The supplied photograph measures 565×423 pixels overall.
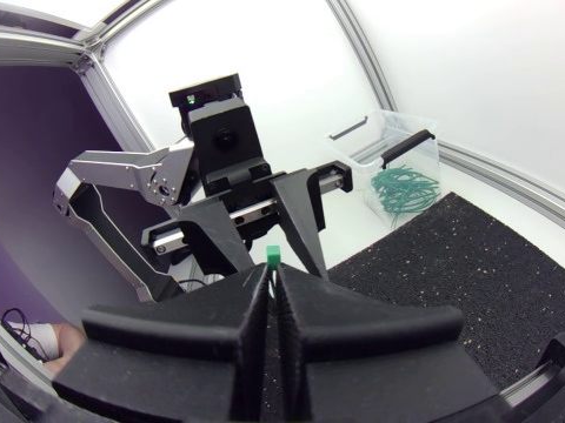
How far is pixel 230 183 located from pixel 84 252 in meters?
1.493

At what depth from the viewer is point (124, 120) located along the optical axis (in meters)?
0.653

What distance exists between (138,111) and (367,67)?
2.316 ft

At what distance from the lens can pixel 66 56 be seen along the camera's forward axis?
468 millimetres

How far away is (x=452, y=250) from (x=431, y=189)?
0.513 ft

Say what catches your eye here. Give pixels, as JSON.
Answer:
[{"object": "transparent bin", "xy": [398, 159]}]

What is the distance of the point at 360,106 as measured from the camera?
0.773m

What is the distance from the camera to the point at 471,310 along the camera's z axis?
0.284 meters

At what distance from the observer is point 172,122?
713mm

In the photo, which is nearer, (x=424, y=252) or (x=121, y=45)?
(x=424, y=252)

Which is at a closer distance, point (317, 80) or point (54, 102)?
point (317, 80)

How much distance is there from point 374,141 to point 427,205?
0.393 metres

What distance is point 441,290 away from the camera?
1.114ft

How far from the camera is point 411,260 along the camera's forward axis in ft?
1.379

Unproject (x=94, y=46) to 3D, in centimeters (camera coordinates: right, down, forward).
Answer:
(-55.6, -48.4, 53.2)

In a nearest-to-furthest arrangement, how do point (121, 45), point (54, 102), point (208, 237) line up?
point (208, 237) < point (121, 45) < point (54, 102)

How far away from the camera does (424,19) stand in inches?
15.53

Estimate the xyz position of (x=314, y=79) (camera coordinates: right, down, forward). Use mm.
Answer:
(98, -390, 720)
